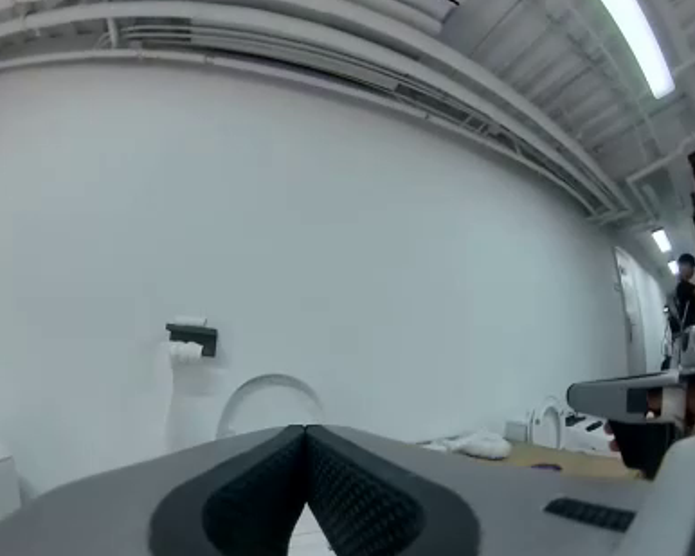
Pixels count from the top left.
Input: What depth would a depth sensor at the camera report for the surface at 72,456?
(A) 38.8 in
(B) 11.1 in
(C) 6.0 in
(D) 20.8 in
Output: (D)
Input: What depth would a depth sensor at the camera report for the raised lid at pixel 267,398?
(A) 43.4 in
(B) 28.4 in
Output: (B)
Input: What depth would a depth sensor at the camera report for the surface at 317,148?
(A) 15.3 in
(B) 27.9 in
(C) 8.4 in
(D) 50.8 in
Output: (D)
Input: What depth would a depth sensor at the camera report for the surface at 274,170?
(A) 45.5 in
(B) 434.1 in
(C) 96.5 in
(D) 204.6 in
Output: (A)
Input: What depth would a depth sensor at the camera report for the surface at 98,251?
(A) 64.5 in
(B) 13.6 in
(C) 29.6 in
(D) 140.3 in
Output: (C)
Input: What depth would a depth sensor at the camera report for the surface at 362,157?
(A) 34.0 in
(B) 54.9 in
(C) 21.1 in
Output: (B)
